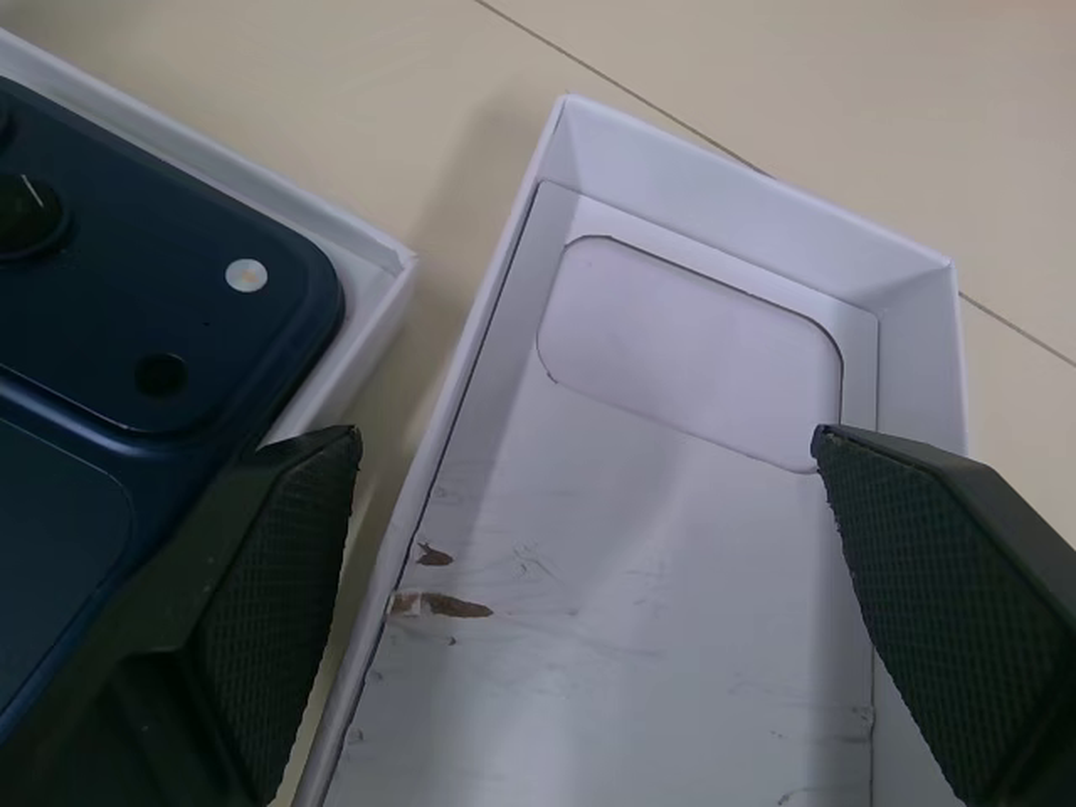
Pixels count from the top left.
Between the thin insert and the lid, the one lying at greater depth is the thin insert.
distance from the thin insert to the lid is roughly 4.2 cm
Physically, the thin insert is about 7.2 cm in length.
